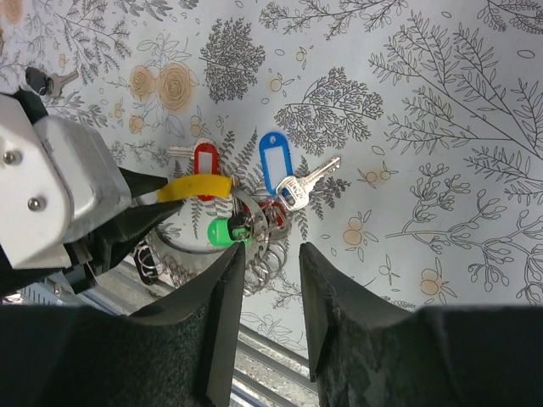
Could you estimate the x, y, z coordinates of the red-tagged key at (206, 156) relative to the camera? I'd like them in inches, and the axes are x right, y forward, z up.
(-2.2, 10.7, 1.6)
